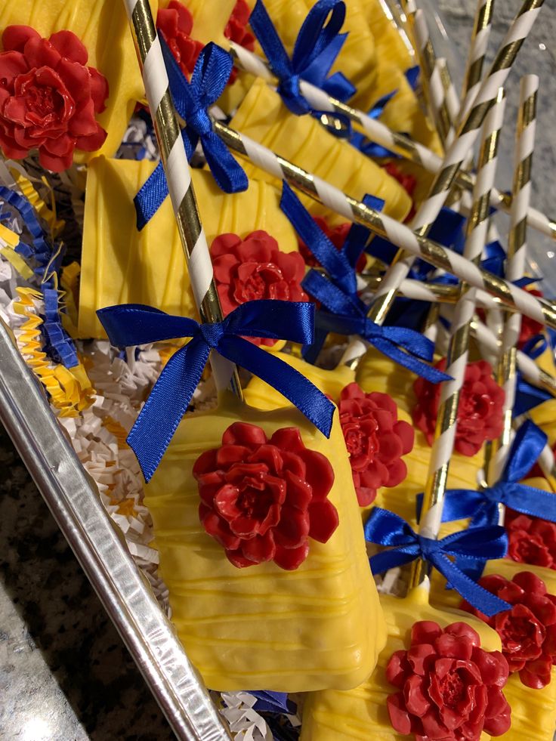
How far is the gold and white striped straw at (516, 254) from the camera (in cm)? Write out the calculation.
Opposite edges: (531, 74), (495, 480)
Physical span ~ 14.7 cm
Span in the image = sqrt((531 - 495)**2 + (480 - 74)**2) = 408 px
Focal length ~ 860 px
Distance from the camera = focal length * physical span / span in the image = 860 * 14.7 / 408 = 31.0 cm
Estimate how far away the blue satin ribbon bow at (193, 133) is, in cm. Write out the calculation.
Opposite edges: (160, 37), (142, 228)
Physical span ~ 5.6 cm
Span in the image = sqrt((160 - 142)**2 + (228 - 37)**2) = 192 px
Distance from the camera = focal length * physical span / span in the image = 860 * 5.6 / 192 = 25.1 cm
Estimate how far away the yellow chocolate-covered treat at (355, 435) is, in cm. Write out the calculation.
Opposite edges: (272, 351), (477, 481)
Physical span ~ 8.0 cm
Span in the image = sqrt((477 - 272)**2 + (481 - 351)**2) = 243 px
Distance from the camera = focal length * physical span / span in the image = 860 * 8.0 / 243 = 28.3 cm
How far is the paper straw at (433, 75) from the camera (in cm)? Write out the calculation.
Opposite edges: (414, 0), (447, 149)
Physical span ~ 5.7 cm
Span in the image = sqrt((447 - 414)**2 + (149 - 0)**2) = 153 px
Distance from the camera = focal length * physical span / span in the image = 860 * 5.7 / 153 = 32.0 cm
